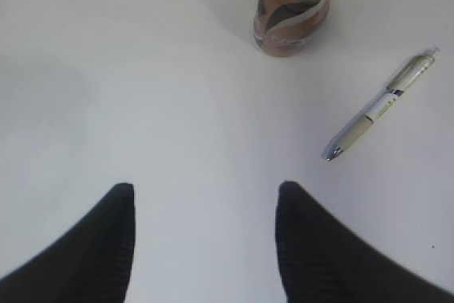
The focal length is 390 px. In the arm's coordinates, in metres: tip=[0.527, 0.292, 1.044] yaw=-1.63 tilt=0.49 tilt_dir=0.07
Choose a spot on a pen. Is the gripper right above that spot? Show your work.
Pen: pixel (411, 71)
Going straight down, the gripper lands at: (219, 172)
Offset right in the image ~ 0.180 m
Offset up in the image ~ 0.098 m
Image right, in the arm's axes = (cos(yaw), sin(yaw)) = (cos(-1.63), sin(-1.63)) = (-0.059, -0.998)
Image up, in the arm's axes = (-sin(yaw), cos(yaw)) = (0.998, -0.059)
Move = offset right * image right + offset up * image up = 0.180 * (-0.059, -0.998) + 0.098 * (0.998, -0.059) = (0.087, -0.185) m
Goal = tip + move = (0.527, 0.292) + (0.087, -0.185) = (0.614, 0.107) m
Distance to move = sqrt(0.087**2 + (-0.185)**2) = 0.204 m
Lined up (within 0.02 m)? 0.204 >= 0.02, so no
